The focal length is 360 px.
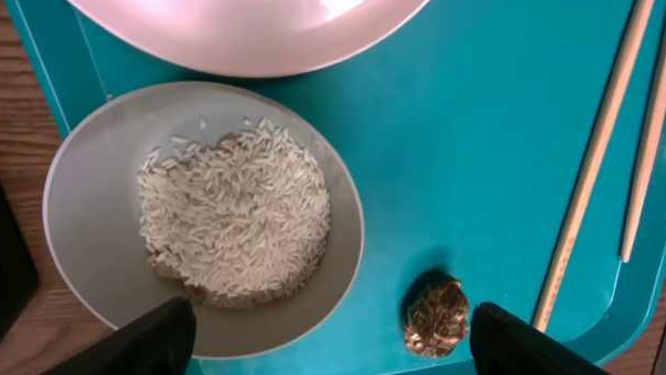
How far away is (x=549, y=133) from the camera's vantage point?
0.186m

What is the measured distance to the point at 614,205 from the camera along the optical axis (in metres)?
0.206

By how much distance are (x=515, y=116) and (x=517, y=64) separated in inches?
0.99

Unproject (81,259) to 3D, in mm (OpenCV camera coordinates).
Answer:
(-103, 30, 144)

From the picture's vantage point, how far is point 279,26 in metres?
0.151

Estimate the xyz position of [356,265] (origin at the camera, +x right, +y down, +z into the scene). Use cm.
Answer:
(1.0, 3.2, 14.6)

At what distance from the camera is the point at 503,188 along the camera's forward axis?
19.4 cm

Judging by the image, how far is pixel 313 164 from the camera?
0.559ft

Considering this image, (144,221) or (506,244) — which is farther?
(506,244)

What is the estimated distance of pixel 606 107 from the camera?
0.181 metres

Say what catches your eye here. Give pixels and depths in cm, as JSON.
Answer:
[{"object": "scrap", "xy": [437, 316], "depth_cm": 19.0}]

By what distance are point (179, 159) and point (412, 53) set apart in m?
0.120

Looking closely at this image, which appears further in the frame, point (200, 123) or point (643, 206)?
point (643, 206)

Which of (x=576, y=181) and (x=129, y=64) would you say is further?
(x=576, y=181)

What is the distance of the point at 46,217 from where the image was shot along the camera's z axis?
5.01 inches

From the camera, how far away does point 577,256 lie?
217mm

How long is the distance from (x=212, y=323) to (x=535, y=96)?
0.196 m

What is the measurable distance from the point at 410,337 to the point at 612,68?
17.9 cm
